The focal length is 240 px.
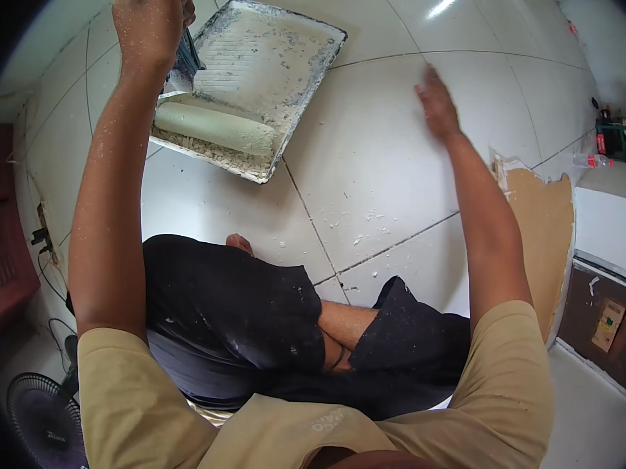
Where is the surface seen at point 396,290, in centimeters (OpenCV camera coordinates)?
(16.8, 11.3, 45.6)

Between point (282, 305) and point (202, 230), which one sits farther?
point (202, 230)

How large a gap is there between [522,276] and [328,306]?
0.347 metres

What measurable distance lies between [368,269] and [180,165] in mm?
444

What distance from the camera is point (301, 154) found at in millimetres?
436

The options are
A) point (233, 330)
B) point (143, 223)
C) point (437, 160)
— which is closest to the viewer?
point (233, 330)

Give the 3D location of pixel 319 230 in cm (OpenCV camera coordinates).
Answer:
(1.3, -0.8, 47.4)

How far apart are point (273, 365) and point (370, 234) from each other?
31.5 centimetres

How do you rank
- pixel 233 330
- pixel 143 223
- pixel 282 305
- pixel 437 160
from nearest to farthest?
pixel 233 330 → pixel 282 305 → pixel 143 223 → pixel 437 160

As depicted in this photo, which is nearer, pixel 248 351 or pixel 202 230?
pixel 248 351

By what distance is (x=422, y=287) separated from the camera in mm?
533

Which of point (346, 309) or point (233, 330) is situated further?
point (346, 309)

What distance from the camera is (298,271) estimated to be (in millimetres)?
416

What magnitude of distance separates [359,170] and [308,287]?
0.808ft

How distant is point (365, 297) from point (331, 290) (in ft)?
0.272

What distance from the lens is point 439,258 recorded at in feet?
1.712

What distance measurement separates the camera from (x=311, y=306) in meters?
0.418

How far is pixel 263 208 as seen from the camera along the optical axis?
17.64 inches

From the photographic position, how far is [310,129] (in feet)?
1.408

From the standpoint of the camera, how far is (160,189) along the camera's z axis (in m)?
0.417

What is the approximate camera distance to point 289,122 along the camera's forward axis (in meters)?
0.394

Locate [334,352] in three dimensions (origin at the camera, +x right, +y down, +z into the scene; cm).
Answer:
(3.9, 23.3, 43.6)

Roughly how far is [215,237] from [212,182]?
10.5cm
